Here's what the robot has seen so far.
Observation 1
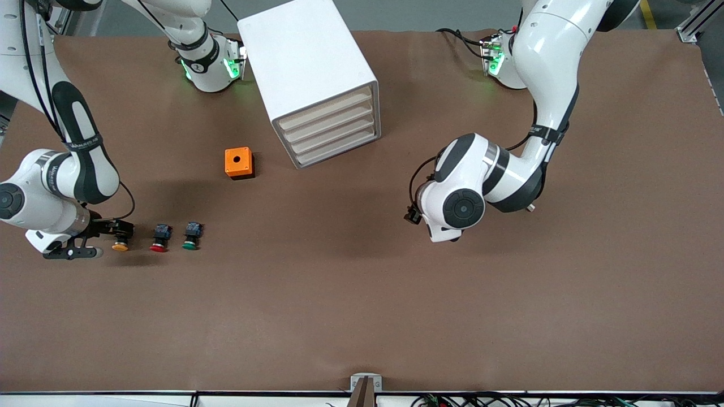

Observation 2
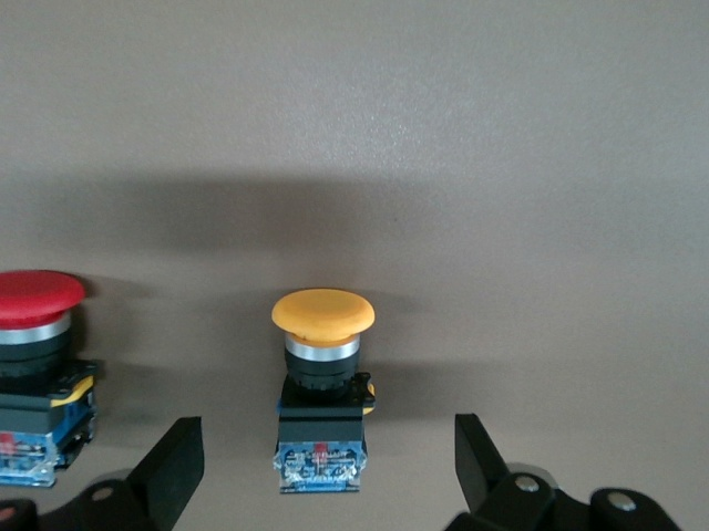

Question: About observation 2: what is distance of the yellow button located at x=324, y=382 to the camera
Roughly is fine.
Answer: 17 cm.

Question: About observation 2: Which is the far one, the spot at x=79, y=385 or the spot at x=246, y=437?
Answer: The spot at x=246, y=437.

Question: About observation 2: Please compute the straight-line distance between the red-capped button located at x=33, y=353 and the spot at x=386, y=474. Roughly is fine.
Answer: 16 cm.

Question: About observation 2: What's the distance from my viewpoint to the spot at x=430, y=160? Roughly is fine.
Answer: 17 cm.

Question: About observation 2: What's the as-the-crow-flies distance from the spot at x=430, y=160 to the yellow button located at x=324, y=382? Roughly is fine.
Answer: 10 cm.

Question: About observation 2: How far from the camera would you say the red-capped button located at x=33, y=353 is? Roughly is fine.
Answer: 16 cm.

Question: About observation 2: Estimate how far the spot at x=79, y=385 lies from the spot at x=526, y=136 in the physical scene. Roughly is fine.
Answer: 20 cm.

